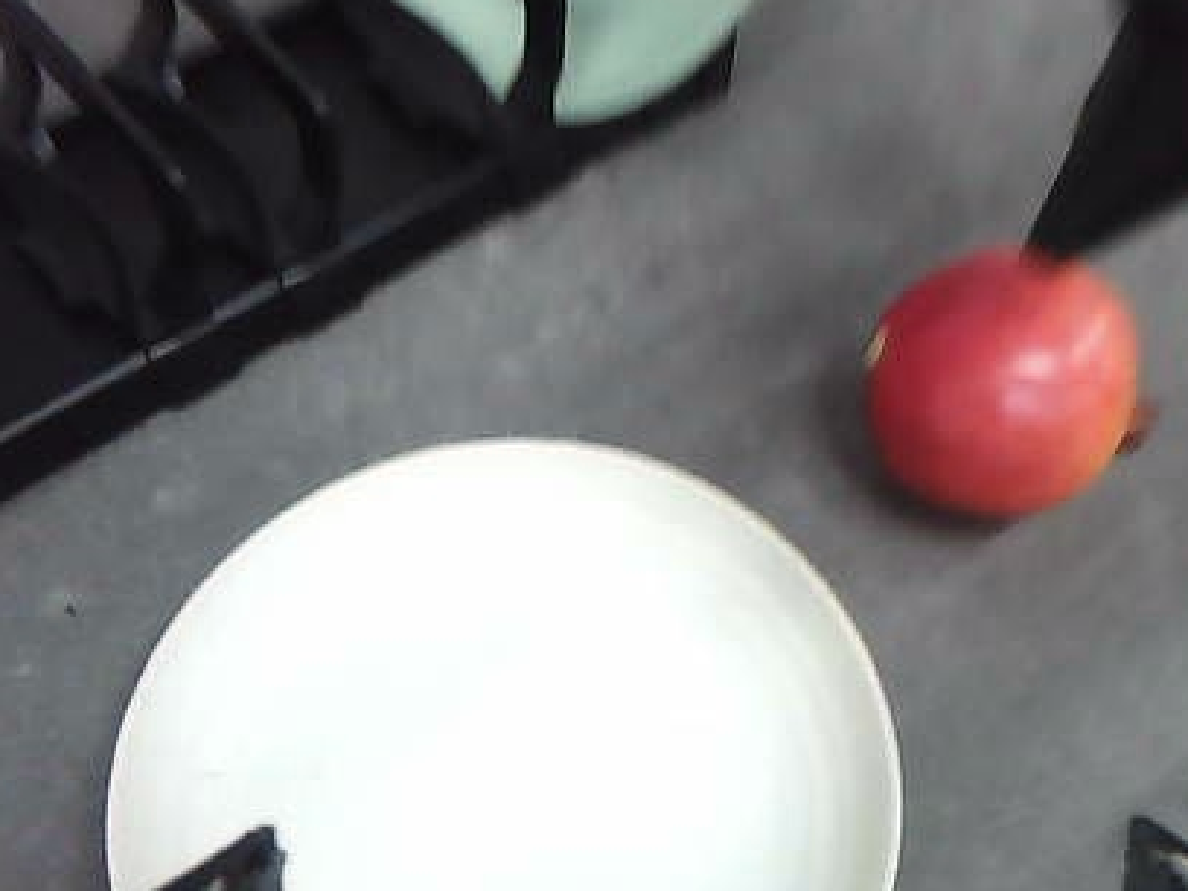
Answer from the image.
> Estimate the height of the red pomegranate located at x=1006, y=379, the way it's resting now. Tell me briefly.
Its top is 0.073 metres up.
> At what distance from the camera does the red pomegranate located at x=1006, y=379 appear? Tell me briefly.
It's roughly 0.379 metres from the lens.
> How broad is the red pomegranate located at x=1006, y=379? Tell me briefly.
0.079 metres
